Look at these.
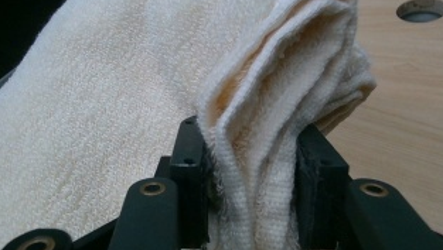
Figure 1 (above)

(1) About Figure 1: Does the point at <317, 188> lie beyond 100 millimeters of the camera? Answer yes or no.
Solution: No
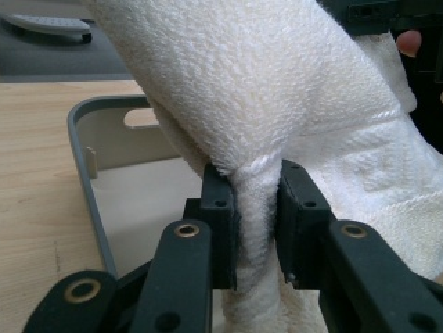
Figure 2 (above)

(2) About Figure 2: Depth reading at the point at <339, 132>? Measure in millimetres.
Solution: 121
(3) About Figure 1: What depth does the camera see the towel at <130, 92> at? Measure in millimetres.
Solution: 104
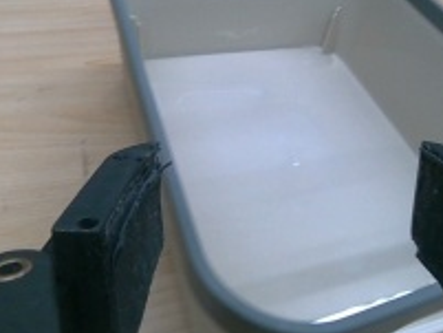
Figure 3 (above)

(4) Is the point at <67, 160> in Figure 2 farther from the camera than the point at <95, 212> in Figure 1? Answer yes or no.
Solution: Yes
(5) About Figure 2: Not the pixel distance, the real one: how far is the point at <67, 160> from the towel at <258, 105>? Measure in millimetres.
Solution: 302
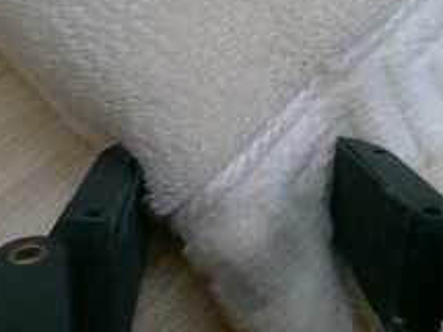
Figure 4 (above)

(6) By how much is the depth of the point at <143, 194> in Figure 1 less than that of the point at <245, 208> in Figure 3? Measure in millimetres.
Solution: 203
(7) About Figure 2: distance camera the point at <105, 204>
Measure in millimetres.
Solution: 296
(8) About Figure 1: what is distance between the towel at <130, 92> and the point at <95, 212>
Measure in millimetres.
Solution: 41
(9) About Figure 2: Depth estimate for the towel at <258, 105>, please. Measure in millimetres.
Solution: 86
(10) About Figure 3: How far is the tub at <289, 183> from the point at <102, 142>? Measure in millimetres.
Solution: 117
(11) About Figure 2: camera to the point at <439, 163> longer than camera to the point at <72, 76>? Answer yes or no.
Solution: No
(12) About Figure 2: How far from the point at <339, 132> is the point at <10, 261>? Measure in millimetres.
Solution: 262
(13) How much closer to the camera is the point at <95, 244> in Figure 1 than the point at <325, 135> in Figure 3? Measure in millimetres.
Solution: 254
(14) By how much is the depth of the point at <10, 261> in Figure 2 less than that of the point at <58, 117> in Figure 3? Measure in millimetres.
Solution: 68
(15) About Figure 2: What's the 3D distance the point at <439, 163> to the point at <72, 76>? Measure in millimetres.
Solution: 1571
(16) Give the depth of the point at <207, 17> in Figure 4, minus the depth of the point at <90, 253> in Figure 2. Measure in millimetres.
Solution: -173
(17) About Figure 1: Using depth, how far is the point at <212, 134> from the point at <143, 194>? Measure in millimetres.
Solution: 23
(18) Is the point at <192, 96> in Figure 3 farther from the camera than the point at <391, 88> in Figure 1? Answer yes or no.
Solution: Yes
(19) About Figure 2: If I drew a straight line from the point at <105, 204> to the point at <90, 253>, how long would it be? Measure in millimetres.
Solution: 52
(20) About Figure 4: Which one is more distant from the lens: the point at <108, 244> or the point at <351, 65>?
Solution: point at <351, 65>
